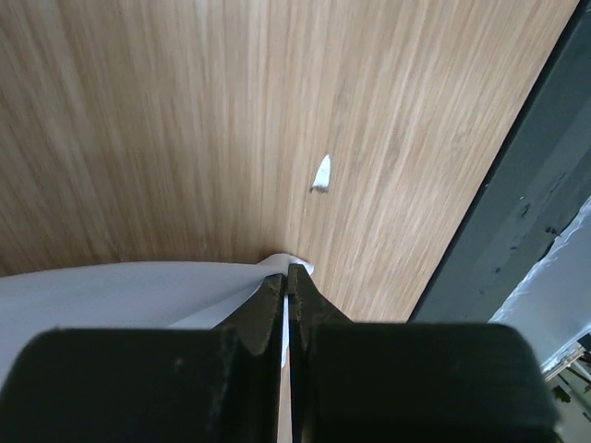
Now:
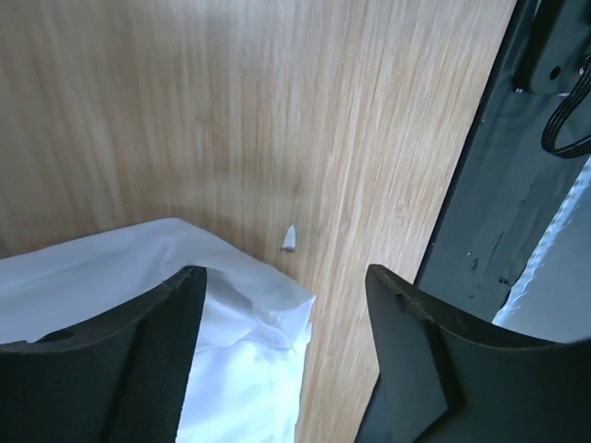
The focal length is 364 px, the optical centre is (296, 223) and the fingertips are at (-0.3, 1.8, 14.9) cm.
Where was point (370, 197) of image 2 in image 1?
[427, 119]
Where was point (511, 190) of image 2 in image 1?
[588, 119]
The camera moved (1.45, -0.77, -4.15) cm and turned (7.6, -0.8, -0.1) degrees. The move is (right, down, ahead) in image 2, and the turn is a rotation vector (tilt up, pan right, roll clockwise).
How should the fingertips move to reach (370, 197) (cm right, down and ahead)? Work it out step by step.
Same point in image 1: (427, 119)
Lens distortion: small
Without the rotation = (427, 119) rotated by (-7.6, 0.8, 0.1) degrees = (429, 169)
Shift in x = 429 - 370 = 59 px
Pixels from centre = 429 - 296 = 133 px
Depth = (focal length * move right - pixels from centre * move ahead) / shift = (364 * 1.45 - 133 * (-4.15)) / 59 = (527.8 - (-551.95)) / 59 = 1079.75 / 59 = 18.3 cm
Right of the camera = (x - centre x) * depth / focal length = (370 - 296) * 18.3 / 364 = 3.7 cm
Down from the camera = (y - centre y) * depth / focal length = (197 - 223) * 18.3 / 364 = -1.3 cm
Offset = (right, down, depth) - fingertips = (3.7, -1.3, 18.3) - (-0.3, 1.8, 14.9) = (4.0, -3.1, 3.4) cm
Would closing now pinch that exact spot? no
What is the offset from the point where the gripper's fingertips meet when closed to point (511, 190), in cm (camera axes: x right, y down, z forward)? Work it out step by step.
Same point in image 1: (588, 119)
Lens distortion: small
Without the rotation = (588, 119) rotated by (-7.6, 0.8, 0.1) degrees = (588, 169)
Shift in x = 588 - 511 = 77 px
Pixels from centre = 588 - 296 = 292 px
Depth = (focal length * move right - pixels from centre * move ahead) / shift = (364 * 1.45 - 292 * (-4.15)) / 77 = (527.8 - (-1211.8)) / 77 = 1739.6 / 77 = 22.6 cm
Right of the camera ≈ 13.5 cm
Down from the camera ≈ -2.1 cm
Offset = (right, down, depth) - fingertips = (13.5, -2.1, 22.6) - (-0.3, 1.8, 14.9) = (13.8, -3.9, 7.7) cm
Would closing now pinch that exact spot? no
